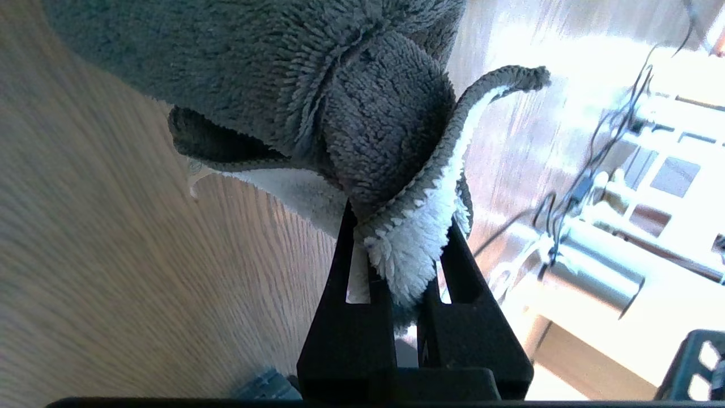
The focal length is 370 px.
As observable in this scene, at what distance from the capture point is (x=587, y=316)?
1523 millimetres

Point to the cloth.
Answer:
(363, 113)

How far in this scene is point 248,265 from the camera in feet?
0.99

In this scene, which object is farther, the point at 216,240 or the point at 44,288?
the point at 216,240

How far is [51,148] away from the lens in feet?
0.58

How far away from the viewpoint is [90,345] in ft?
0.76

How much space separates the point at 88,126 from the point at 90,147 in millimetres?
11

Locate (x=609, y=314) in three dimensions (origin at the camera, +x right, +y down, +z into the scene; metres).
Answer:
(0.982, 0.406, 1.445)

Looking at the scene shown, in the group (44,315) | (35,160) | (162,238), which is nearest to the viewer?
(35,160)

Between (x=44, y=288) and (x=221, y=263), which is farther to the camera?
(x=221, y=263)

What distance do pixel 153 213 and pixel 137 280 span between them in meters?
0.05

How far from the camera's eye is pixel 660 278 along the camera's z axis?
1.32 m

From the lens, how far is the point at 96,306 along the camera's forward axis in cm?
23.0

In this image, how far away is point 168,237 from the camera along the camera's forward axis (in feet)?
0.82

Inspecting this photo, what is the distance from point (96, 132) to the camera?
18.7cm

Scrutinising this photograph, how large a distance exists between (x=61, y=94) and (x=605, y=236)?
1.71 metres

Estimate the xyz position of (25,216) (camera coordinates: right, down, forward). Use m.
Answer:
(-0.165, 0.002, 0.182)

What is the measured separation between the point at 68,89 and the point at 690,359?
0.60 m
